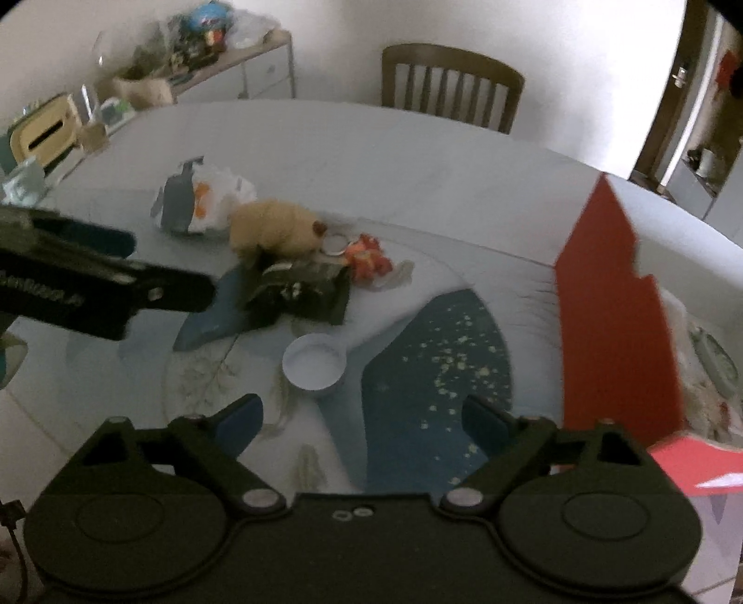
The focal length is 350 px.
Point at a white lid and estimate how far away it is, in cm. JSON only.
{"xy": [315, 365], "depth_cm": 21.8}
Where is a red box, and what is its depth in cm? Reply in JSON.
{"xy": [613, 321], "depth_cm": 17.2}
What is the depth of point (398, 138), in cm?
42.6
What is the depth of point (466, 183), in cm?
36.5
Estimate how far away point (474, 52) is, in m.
0.814
